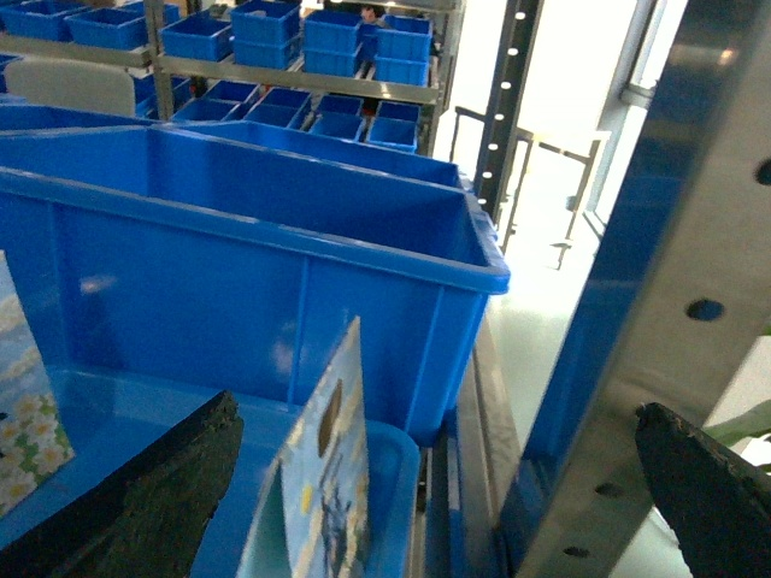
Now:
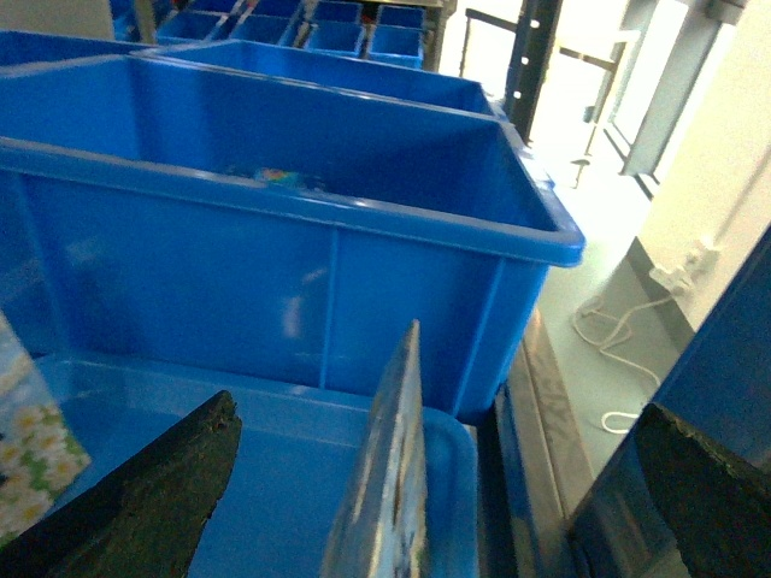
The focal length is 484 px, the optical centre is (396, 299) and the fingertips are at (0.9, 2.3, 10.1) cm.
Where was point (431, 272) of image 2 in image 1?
[387, 299]
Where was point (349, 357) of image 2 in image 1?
[315, 375]
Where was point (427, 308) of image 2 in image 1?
[384, 333]
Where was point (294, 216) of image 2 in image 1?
[272, 244]
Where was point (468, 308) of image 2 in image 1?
[417, 332]
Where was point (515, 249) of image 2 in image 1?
[451, 278]
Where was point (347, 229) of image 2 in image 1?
[316, 257]
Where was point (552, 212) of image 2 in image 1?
[487, 254]
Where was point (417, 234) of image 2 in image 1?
[373, 263]
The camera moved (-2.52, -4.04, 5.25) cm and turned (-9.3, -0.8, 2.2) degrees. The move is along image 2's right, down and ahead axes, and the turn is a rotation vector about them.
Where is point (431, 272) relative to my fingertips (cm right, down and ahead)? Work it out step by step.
Same point in image 1: (387, 299)
Lens distortion: small
With the camera's turn undone = (387, 299) rotated by (9.3, 0.8, -2.2) degrees = (392, 220)
Parallax in y = 220 − 272 = -52 px
Pixels from centre = 220 − 299 = -79 px
Depth = (focal length × move down − pixels from centre × move ahead) ÷ parallax = (484 × (-4.04) − (-79) × 5.25) ÷ (-52) = (-1955.36 − (-414.75)) ÷ (-52) = -1540.61 ÷ (-52) = 29.6 cm
Right of the camera = (x − centre x) × depth ÷ focal length = (431 − 396) × 29.6 ÷ 484 = 2.1 cm
Down from the camera = (y − centre y) × depth ÷ focal length = (272 − 299) × 29.6 ÷ 484 = -1.7 cm
From the fingertips = (right, down, depth) − fingertips = (2.1, -1.7, 29.6) − (0.9, 2.3, 10.1) = (1.2, -4.0, 19.5) cm
Between the fingers? no
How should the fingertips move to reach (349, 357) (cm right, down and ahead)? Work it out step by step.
Same point in image 1: (315, 375)
Lens distortion: small
With the camera's turn undone = (315, 375) rotated by (9.3, 0.8, -2.2) degrees = (324, 299)
Parallax in y = 299 − 357 = -58 px
Pixels from centre = 299 − 299 = 0 px
Depth = (focal length × move down − pixels from centre × move ahead) ÷ parallax = (484 × (-4.04) − 0 × 5.25) ÷ (-58) = (-1955.36 − 0) ÷ (-58) = -1955.36 ÷ (-58) = 33.7 cm
Right of the camera = (x − centre x) × depth ÷ focal length = (349 − 396) × 33.7 ÷ 484 = -3.3 cm
Down from the camera = (y − centre y) × depth ÷ focal length = (357 − 299) × 33.7 ÷ 484 = 4.0 cm
From the fingertips = (right, down, depth) − fingertips = (-3.3, 4.0, 33.7) − (0.9, 2.3, 10.1) = (-4.2, 1.7, 23.6) cm
Between the fingers? no
